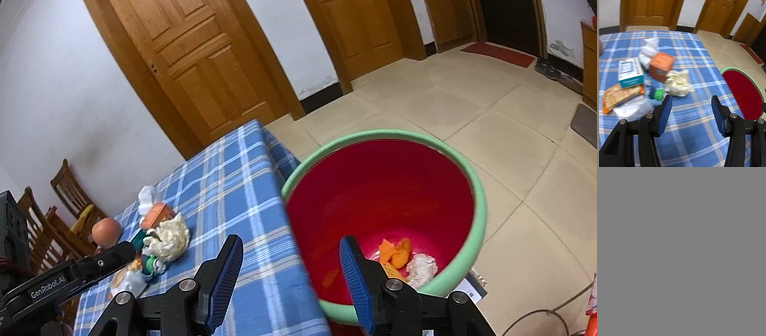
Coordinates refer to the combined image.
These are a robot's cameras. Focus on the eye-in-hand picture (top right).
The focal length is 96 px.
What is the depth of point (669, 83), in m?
0.17
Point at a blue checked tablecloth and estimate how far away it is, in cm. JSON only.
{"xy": [694, 125], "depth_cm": 17.1}
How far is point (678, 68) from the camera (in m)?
0.26
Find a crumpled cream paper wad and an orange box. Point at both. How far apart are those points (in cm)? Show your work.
Crumpled cream paper wad: at (679, 84), depth ≈ 18.3 cm
Orange box: at (661, 66), depth ≈ 18.7 cm
Gap in the image plane ≈ 5.1 cm
Depth gap = 18.7 - 18.3 = 0.4 cm
Total distance = √(gap in the image plane² + depth gap²) = √(5.1² + 0.4²) = 5.1 cm
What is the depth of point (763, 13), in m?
1.76
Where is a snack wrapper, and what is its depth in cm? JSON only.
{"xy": [619, 96], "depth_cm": 13.5}
